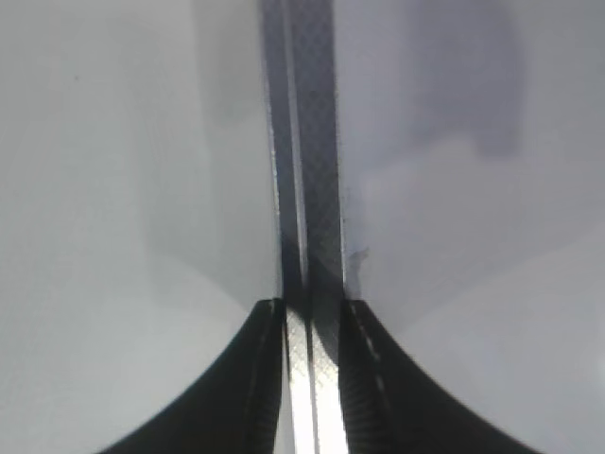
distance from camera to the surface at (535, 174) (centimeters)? 12.9 centimeters
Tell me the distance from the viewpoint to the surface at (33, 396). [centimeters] 13.1 centimeters
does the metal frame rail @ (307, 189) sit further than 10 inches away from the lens No
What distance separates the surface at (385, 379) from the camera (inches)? 3.2 inches
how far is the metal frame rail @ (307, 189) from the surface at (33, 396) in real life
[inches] 3.8 inches
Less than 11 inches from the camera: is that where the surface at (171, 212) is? Yes
